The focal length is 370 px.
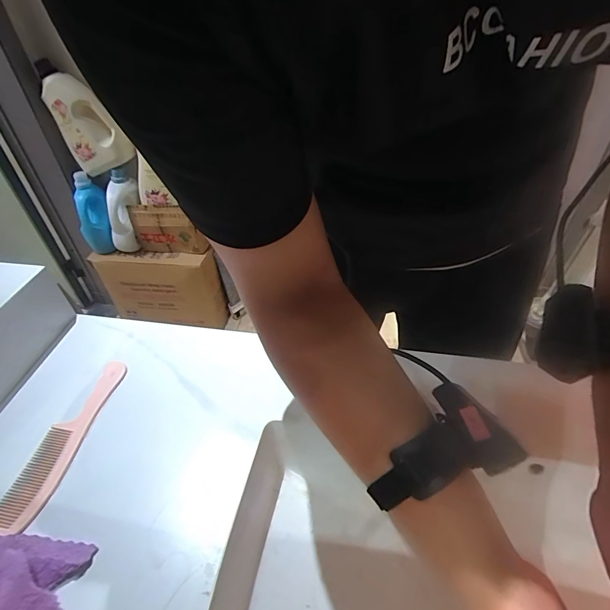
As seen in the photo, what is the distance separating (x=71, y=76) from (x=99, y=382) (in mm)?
1247

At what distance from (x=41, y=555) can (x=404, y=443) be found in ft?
1.135

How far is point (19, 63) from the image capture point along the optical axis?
45.38 inches

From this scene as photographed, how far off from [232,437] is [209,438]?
2.9 centimetres

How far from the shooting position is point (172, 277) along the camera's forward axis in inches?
54.31

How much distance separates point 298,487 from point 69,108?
4.553 ft

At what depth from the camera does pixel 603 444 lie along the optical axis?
274 millimetres

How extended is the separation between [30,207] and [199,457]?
1659 millimetres

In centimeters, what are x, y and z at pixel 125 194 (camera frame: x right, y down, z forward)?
(-66.6, -40.9, 133.4)

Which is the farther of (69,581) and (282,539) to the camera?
(282,539)

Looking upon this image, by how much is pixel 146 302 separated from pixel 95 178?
50.3cm

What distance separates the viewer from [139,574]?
0.340 m

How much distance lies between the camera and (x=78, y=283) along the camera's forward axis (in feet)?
5.613

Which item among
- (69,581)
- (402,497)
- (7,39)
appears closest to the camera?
(402,497)

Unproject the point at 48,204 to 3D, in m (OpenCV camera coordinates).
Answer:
(-1.131, -0.443, 1.566)

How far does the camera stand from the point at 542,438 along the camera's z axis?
1.400 feet

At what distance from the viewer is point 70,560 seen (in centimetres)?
33.9

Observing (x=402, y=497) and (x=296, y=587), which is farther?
(x=296, y=587)

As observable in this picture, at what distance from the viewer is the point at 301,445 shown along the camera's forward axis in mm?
458

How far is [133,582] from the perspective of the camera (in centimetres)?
33.6

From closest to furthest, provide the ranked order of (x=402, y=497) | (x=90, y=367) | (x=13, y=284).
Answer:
(x=402, y=497) < (x=90, y=367) < (x=13, y=284)

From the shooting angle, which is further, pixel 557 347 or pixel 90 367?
pixel 90 367

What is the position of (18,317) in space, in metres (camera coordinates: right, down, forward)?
(-0.391, 0.016, 0.487)
